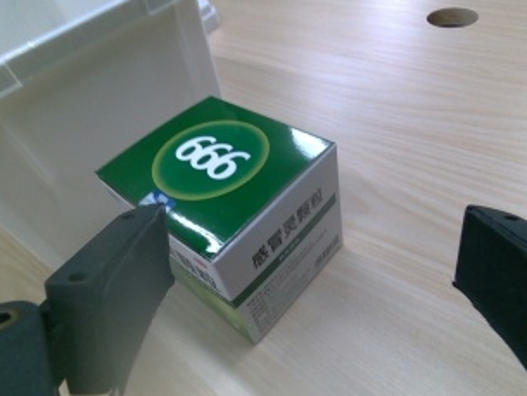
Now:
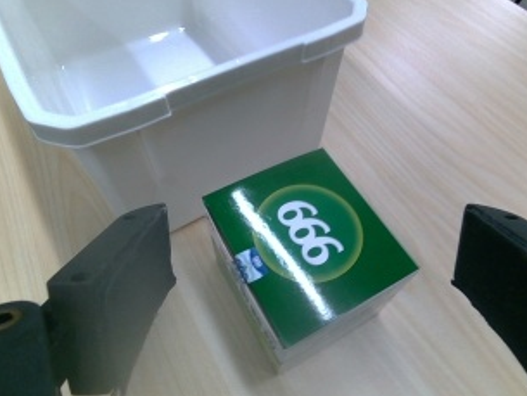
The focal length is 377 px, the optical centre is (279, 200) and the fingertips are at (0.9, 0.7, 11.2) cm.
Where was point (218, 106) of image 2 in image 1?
[79, 77]
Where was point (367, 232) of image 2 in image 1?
[271, 136]
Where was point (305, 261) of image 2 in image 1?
[212, 179]
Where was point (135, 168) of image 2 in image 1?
[16, 170]
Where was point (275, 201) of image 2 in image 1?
[170, 147]
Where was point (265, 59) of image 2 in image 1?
[106, 14]
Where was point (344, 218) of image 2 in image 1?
[245, 134]
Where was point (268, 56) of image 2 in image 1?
[109, 10]
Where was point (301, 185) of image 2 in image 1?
[194, 127]
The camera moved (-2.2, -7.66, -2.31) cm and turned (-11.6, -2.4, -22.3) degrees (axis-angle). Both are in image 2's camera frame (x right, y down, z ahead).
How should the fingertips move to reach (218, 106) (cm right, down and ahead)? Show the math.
Same point in image 1: (79, 77)
Lens distortion: small
Without the rotation = (79, 77) rotated by (11.6, 2.4, 22.3) degrees = (159, -83)
Shift in y = -83 - 106 = -189 px
Pixels from centre = -83 - 200 = -283 px
Depth = (focal length * move down - pixels from centre * move ahead) / shift = (377 * (-7.66) - (-283) * (-2.31)) / (-189) = (-2887.82 - 653.73) / (-189) = -3541.55 / (-189) = 18.7 cm
Right of the camera = (x - centre x) * depth / focal length = (218 - 279) * 18.7 / 377 = -3.0 cm
Down from the camera = (y - centre y) * depth / focal length = (106 - 200) * 18.7 / 377 = -4.7 cm
Offset = (right, down, depth) - fingertips = (-3.0, -4.7, 18.7) - (0.9, 0.7, 11.2) = (-3.9, -5.4, 7.5) cm
Would closing now pinch that exact spot? no
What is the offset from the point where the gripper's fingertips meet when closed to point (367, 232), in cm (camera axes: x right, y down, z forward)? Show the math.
Same point in image 1: (271, 136)
Lens distortion: small
Without the rotation = (271, 136) rotated by (11.6, 2.4, 22.3) degrees = (328, 60)
Shift in y = 60 - 232 = -172 px
Pixels from centre = 60 - 200 = -140 px
Depth = (focal length * move down - pixels from centre * move ahead) / shift = (377 * (-7.66) - (-140) * (-2.31)) / (-172) = (-2887.82 - 323.4) / (-172) = -3211.22 / (-172) = 18.7 cm
Right of the camera = (x - centre x) * depth / focal length = (367 - 279) * 18.7 / 377 = 4.4 cm
Down from the camera = (y - centre y) * depth / focal length = (232 - 200) * 18.7 / 377 = 1.6 cm
Offset = (right, down, depth) - fingertips = (4.4, 1.6, 18.7) - (0.9, 0.7, 11.2) = (3.5, 0.9, 7.5) cm
Would closing now pinch that exact spot? no
